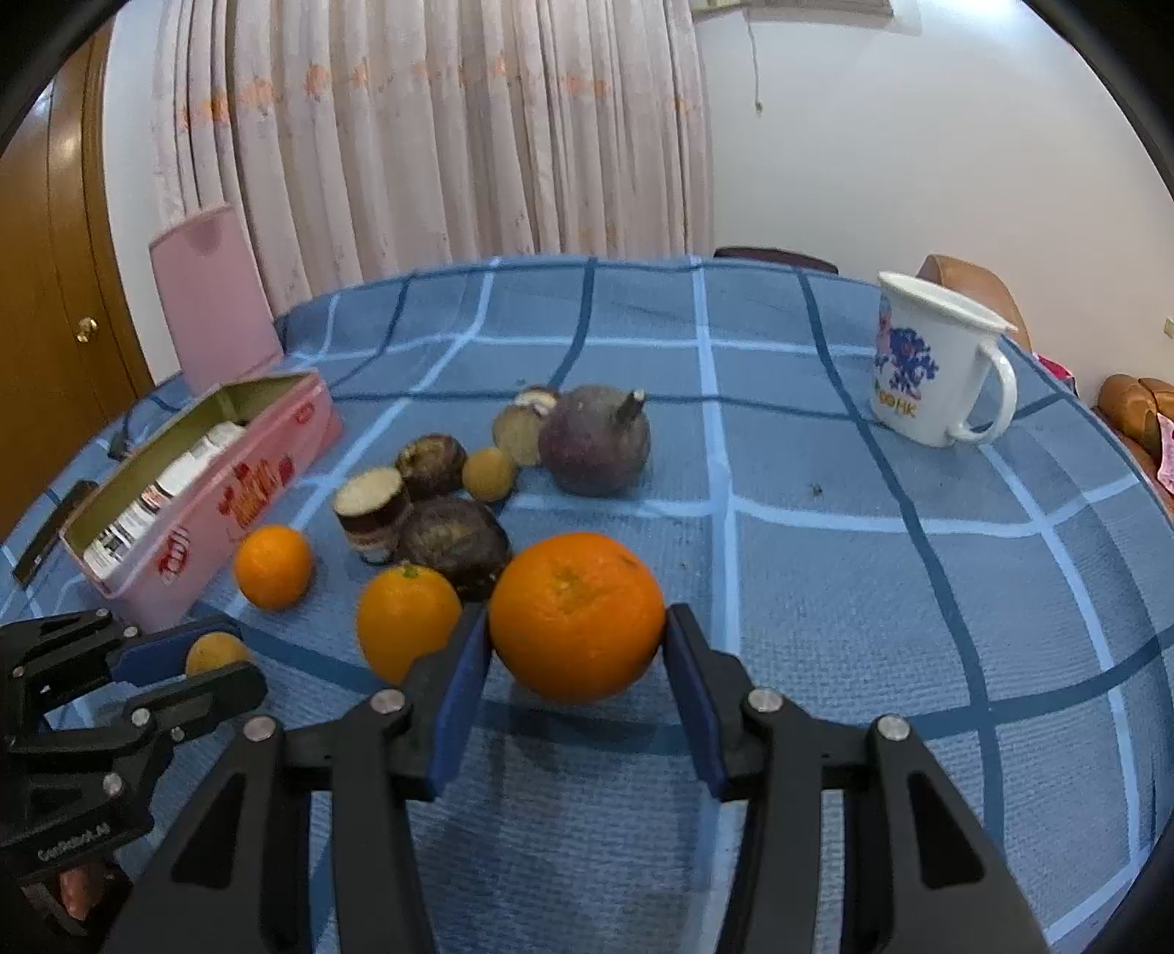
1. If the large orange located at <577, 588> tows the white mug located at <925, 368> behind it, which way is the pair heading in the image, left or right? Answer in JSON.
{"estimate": "left"}
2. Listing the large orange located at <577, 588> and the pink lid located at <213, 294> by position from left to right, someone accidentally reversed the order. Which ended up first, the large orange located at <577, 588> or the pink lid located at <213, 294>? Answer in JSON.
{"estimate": "the large orange"}
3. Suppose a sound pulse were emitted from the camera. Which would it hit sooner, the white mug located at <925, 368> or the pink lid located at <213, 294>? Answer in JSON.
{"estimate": "the white mug"}
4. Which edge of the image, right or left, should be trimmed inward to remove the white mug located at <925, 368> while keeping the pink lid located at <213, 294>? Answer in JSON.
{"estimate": "right"}
